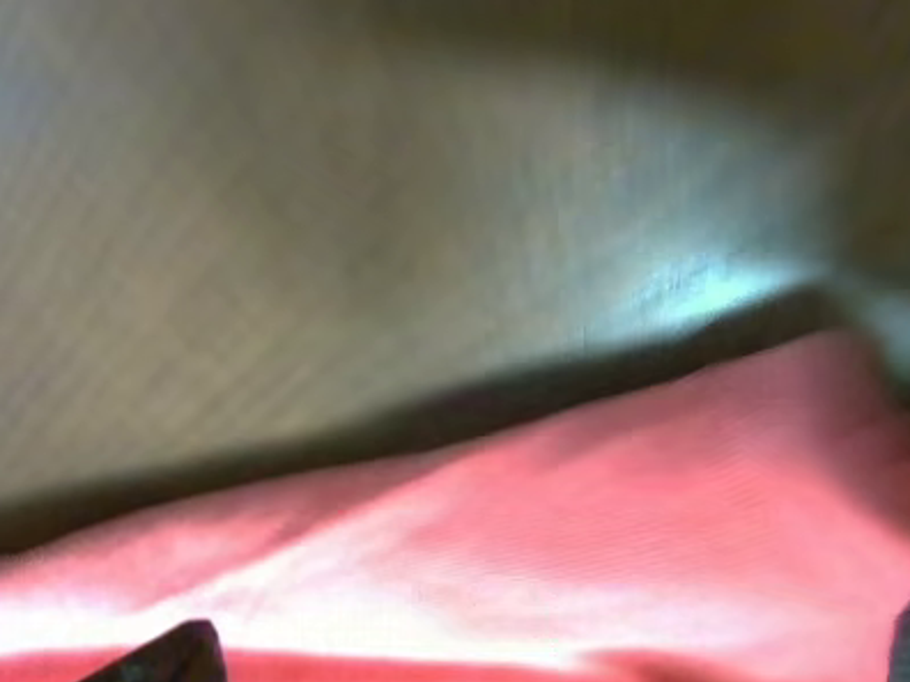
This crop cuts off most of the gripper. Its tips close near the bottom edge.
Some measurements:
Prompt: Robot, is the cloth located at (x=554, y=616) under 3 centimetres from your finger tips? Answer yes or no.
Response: no

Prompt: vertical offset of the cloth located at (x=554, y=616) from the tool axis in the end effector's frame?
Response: 2.1 centimetres down

